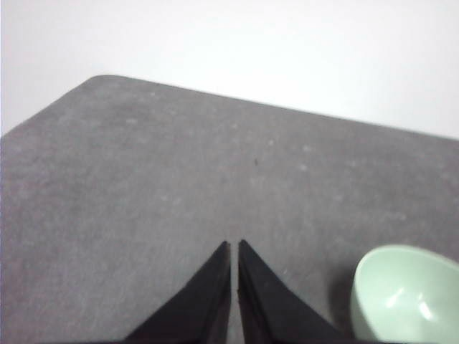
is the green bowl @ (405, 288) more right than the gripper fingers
yes
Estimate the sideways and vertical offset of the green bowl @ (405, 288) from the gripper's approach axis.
15.7 cm right, 13.6 cm down
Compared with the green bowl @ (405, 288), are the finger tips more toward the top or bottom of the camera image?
top
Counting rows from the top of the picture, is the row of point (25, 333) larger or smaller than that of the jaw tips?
larger
